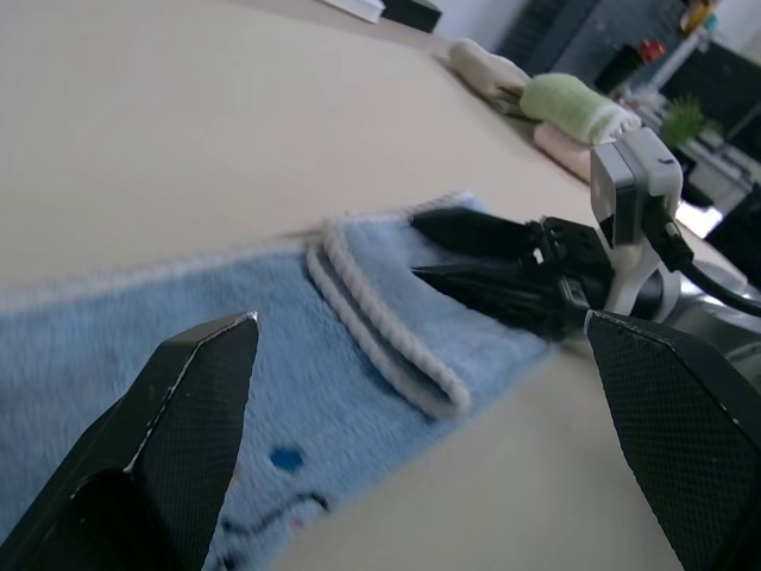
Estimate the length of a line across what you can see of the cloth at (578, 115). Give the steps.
True size ~ 6.4 cm
Edge pixels: (569, 134), (591, 89)
Apparent size = sqrt((591 - 569)**2 + (134 - 89)**2) = 50 px
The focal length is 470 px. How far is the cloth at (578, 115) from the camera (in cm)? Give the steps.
Distance from the camera = focal length * true size / apparent size = 470 * 6.4 / 50 = 60.2 cm
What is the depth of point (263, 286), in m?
0.188
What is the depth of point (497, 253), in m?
0.283
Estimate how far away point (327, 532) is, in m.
0.141
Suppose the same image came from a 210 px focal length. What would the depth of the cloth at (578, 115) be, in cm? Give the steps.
Distance from the camera = focal length * true size / apparent size = 210 * 6.4 / 50 = 26.9 cm
